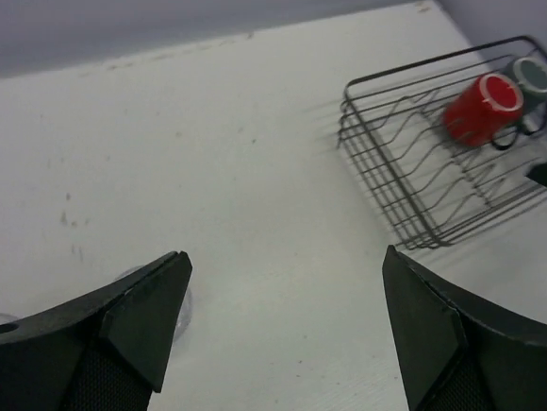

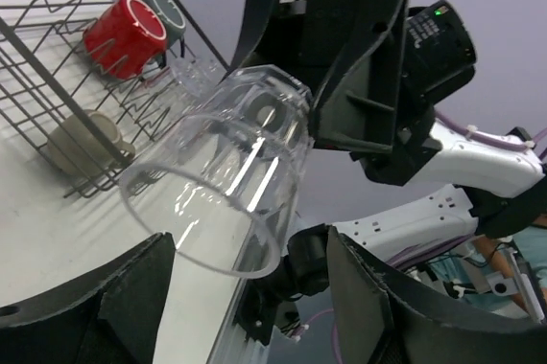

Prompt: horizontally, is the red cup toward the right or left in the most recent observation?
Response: left

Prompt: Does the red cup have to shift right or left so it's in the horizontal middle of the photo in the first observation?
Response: left

